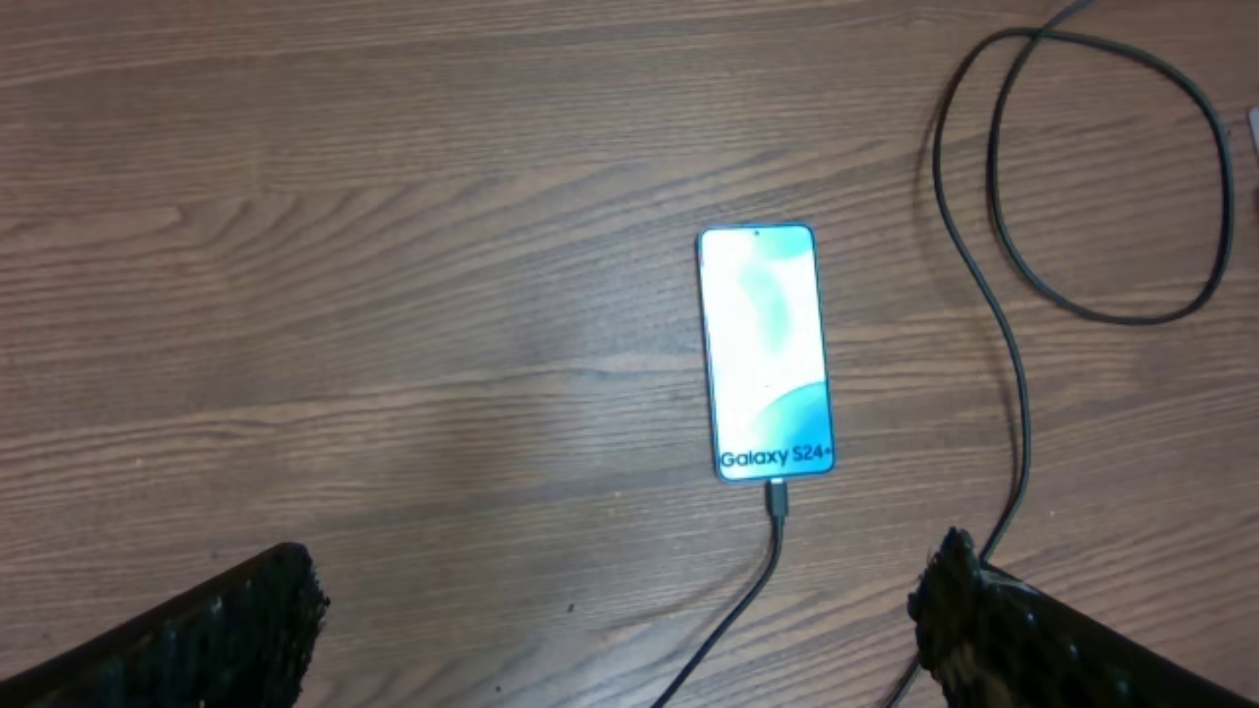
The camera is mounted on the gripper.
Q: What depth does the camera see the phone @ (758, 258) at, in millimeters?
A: Approx. 402 mm.
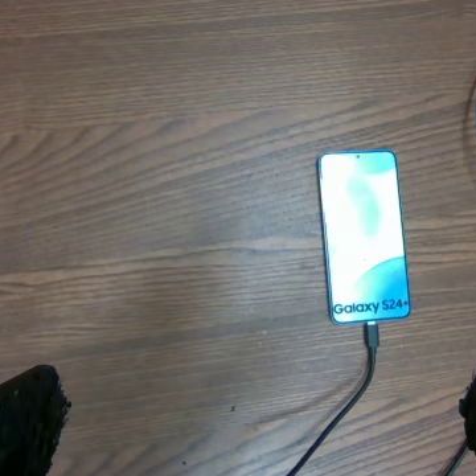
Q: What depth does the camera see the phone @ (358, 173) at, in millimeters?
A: Approx. 402 mm.
